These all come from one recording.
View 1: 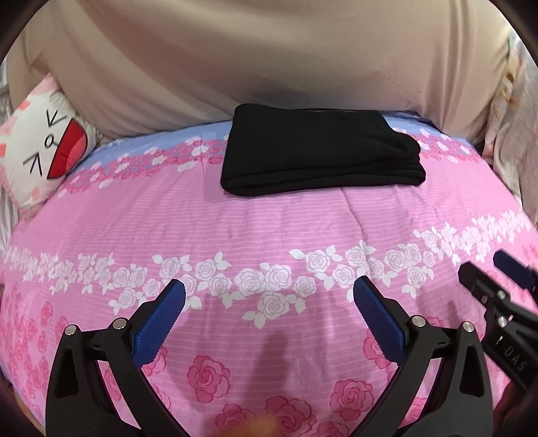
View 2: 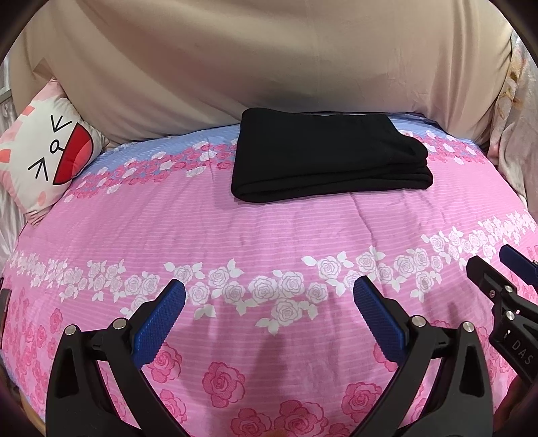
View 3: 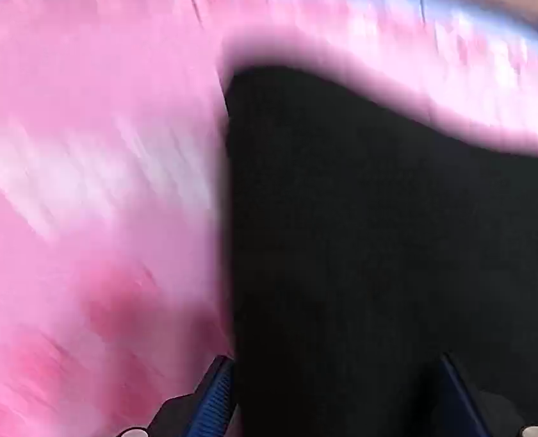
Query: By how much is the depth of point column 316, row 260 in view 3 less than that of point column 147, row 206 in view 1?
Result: 10.2 centimeters
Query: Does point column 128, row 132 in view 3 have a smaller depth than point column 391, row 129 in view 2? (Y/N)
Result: Y
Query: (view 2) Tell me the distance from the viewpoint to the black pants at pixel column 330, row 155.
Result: 23.9 centimeters
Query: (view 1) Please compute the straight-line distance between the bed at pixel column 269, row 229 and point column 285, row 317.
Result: 9.3 centimeters
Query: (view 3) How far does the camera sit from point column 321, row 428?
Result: 11.3 centimeters
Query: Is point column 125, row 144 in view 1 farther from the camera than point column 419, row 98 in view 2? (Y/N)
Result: Y
